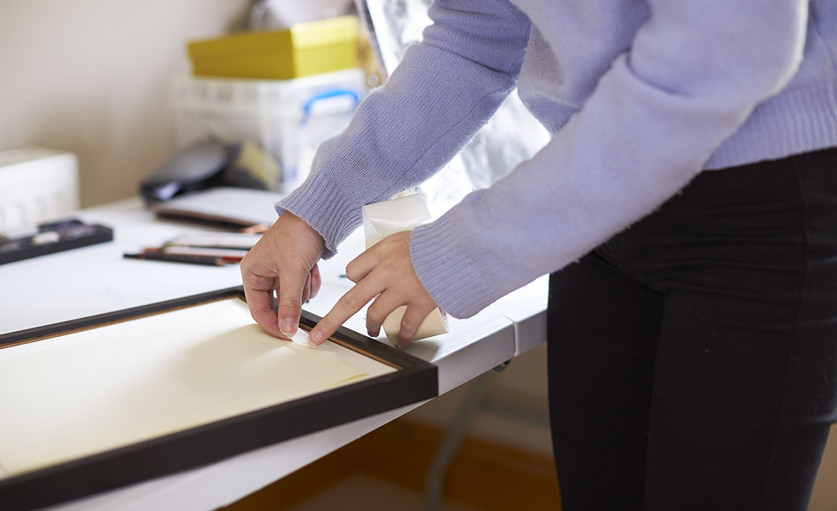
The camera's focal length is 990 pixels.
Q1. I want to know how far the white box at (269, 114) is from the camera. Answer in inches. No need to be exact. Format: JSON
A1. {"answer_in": 66}

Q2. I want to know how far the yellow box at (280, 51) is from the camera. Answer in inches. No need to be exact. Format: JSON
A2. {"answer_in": 65}

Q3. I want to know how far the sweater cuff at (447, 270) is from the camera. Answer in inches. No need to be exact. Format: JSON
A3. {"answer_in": 34}

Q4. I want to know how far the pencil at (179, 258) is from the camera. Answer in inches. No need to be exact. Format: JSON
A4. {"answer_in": 51}

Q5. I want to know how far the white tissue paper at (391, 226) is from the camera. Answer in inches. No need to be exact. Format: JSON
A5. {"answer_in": 38}

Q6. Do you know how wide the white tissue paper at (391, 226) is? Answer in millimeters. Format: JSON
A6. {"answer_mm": 67}

